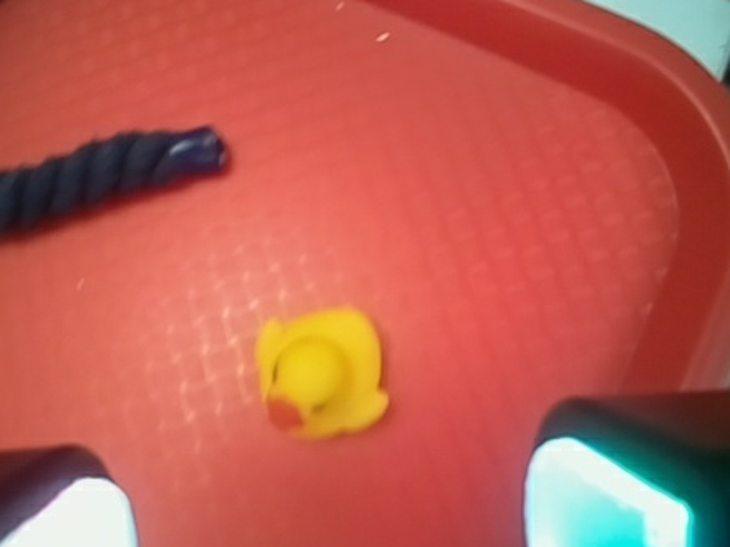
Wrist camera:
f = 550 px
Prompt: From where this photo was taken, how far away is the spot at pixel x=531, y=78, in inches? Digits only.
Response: 6.6

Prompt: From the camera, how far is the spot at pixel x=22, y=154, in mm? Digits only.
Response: 167

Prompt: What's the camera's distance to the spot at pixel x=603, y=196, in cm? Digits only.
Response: 15.7

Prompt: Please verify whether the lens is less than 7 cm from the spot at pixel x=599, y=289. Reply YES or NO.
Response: NO

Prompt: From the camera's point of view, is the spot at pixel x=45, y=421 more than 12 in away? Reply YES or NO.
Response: NO

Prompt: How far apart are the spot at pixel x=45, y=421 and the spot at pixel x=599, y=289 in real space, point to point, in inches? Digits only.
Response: 6.2

